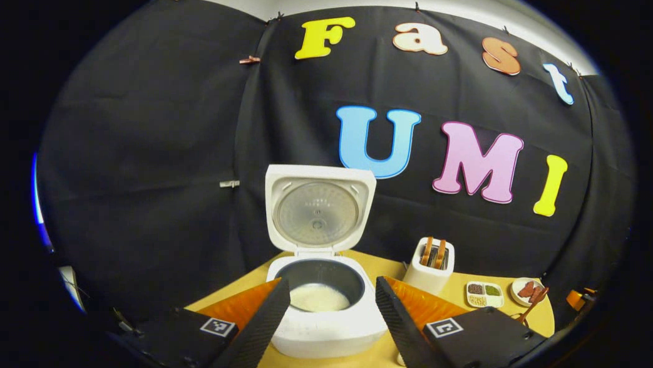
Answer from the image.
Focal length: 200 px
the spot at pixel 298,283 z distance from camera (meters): 0.465
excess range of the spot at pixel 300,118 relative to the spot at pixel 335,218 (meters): 0.359
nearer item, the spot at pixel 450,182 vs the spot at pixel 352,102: spot at pixel 450,182
